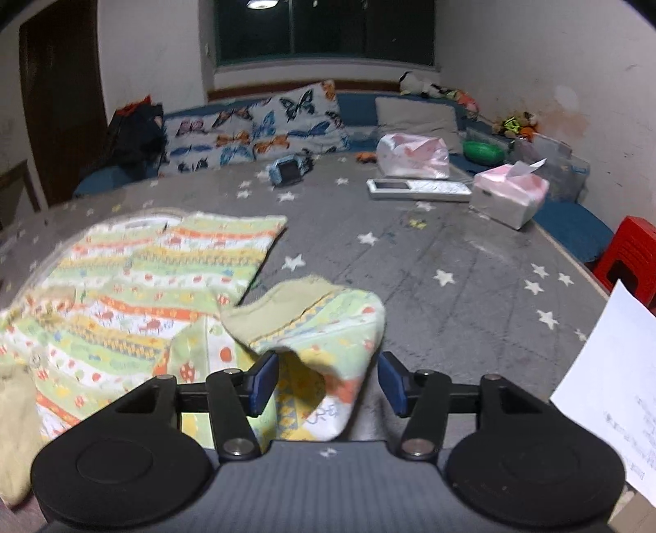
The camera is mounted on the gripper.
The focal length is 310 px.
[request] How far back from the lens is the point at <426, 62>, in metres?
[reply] Estimated at 2.344m.
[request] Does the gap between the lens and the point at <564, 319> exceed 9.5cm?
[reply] yep
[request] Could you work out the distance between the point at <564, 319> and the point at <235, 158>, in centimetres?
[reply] They're about 173.5cm apart.
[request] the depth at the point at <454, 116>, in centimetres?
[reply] Around 184.4cm.
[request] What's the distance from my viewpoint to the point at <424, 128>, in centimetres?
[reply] Close to 181.4cm.
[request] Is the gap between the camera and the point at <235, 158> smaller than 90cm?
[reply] nope
